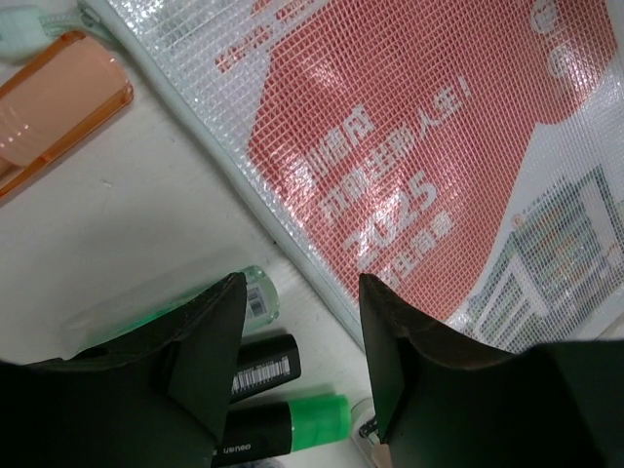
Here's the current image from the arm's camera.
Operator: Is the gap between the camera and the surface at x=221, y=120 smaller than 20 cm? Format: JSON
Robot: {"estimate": true}
